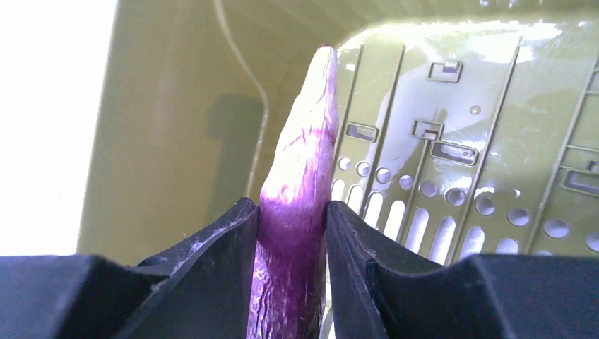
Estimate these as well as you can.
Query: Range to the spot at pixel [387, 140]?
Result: Around 20.3 cm.
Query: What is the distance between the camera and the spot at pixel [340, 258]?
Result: It's about 10.1 cm away.
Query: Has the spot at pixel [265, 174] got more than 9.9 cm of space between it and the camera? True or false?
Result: true
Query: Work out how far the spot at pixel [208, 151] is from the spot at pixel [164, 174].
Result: Somewhere around 3.1 cm.
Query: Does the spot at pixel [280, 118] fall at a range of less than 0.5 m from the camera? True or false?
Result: true
